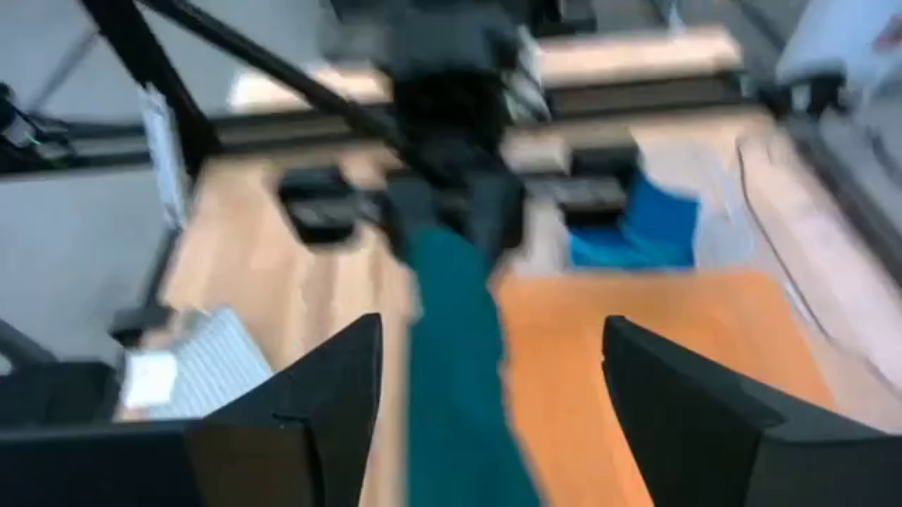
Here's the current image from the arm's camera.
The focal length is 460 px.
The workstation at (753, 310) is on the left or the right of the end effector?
Right.

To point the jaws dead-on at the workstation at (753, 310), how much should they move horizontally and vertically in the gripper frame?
Right: 23.7cm, then down: 12.3cm.

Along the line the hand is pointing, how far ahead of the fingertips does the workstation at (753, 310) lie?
Roughly 24.6cm.

